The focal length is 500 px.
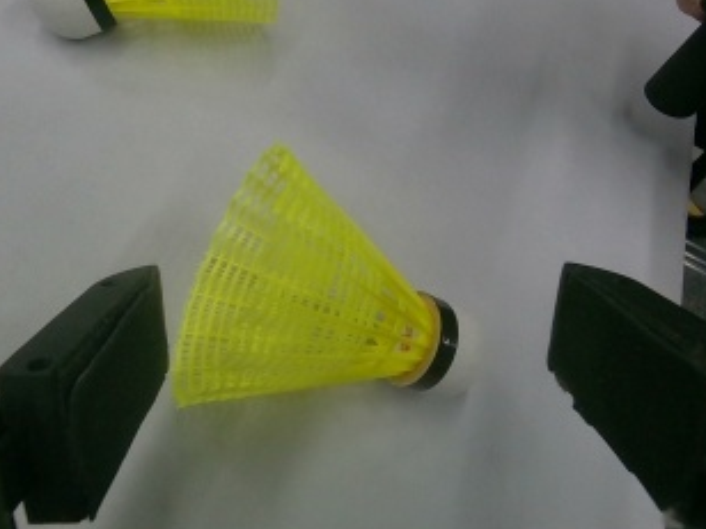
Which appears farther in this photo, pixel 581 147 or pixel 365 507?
pixel 581 147

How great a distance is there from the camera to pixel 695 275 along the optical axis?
1251 mm

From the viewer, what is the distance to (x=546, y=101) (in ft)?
0.78

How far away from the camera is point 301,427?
0.447ft

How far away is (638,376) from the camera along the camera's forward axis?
0.254ft

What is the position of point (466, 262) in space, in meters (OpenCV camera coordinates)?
(0.040, -0.001, 0.181)

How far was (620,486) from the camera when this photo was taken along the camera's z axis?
15.8 cm

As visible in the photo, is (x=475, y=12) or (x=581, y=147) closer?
(x=581, y=147)

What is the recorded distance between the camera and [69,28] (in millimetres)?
165

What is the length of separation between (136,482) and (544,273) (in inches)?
5.92

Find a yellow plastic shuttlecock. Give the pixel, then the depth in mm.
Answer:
(312, 291), 115 mm

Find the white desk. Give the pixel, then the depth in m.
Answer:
(466, 113), 0.218 m

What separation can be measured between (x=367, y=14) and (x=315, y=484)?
0.660ft

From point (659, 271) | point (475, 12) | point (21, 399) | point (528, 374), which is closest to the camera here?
point (21, 399)

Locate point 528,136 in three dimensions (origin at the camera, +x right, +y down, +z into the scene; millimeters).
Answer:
(75, -56, 222)

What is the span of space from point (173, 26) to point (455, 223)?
13.6cm

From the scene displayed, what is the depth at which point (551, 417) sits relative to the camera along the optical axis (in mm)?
162

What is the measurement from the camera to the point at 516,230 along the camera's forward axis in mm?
194

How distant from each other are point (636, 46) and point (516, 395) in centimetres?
22.4
